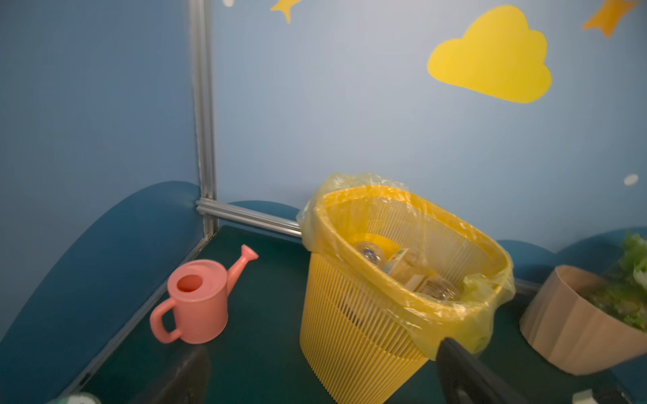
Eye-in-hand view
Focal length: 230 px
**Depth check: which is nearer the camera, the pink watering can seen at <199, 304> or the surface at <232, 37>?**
The pink watering can seen at <199, 304>.

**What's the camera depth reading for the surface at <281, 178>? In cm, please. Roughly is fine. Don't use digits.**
Sixty-two centimetres.

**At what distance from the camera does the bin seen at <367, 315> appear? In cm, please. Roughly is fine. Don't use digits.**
Twenty-seven centimetres.

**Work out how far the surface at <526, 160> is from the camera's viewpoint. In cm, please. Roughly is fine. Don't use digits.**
Fifty-three centimetres.

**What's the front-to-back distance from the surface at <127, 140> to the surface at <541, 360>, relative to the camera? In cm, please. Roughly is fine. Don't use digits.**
Fifteen centimetres.

